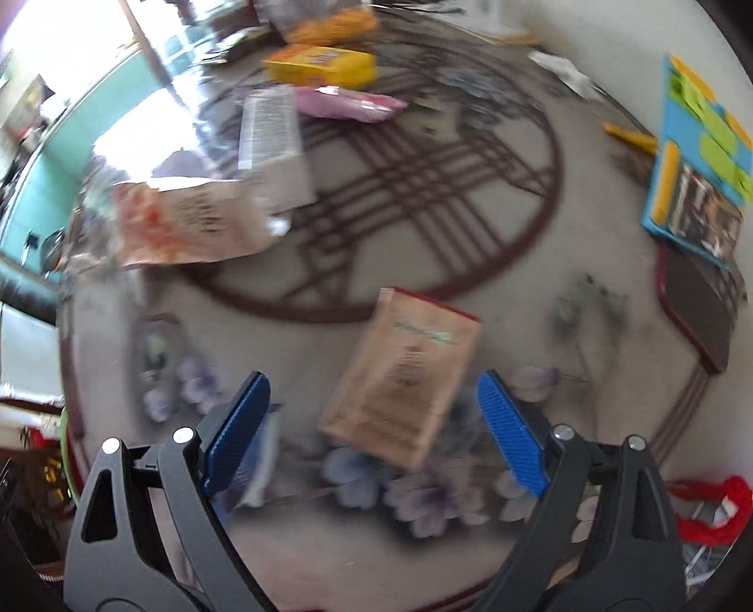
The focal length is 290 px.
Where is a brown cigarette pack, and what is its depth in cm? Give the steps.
Position in the image: (390, 402)
Edge pixels: (355, 354), (451, 400)
Size in pixels = √((451 − 355)² + (400 − 354)²) = 106 px
True size ≈ 5.5 cm
Distance from the camera = focal length × true size / size in pixels = 290 × 5.5 / 106 = 15.0 cm
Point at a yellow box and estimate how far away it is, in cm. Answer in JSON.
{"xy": [299, 64], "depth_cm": 23.6}
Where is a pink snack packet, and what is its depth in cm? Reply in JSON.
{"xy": [328, 102], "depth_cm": 20.8}
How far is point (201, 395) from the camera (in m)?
0.167
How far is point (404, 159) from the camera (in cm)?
21.9
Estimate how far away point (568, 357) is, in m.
0.159
